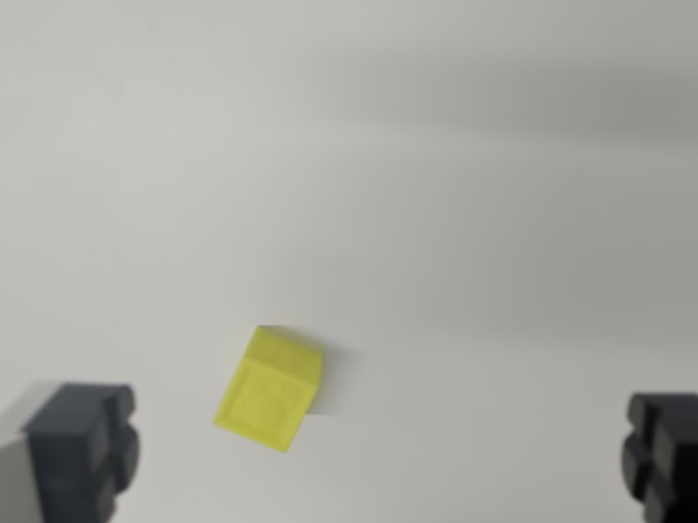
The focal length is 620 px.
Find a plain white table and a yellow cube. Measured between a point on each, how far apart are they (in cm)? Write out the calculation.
Plain white table: pixel (475, 165), depth ≈ 43.7 cm
Yellow cube: pixel (272, 388), depth ≈ 41.8 cm
Difference across the image ≈ 20.6 cm
Depth difference = 43.7 - 41.8 = 1.9 cm
Straight-line distance = √(difference across the image² + depth difference²) = √(20.6² + 1.9²) = 20.7 cm
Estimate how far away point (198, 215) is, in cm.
44.0
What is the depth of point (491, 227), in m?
0.45
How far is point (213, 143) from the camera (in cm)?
42.9
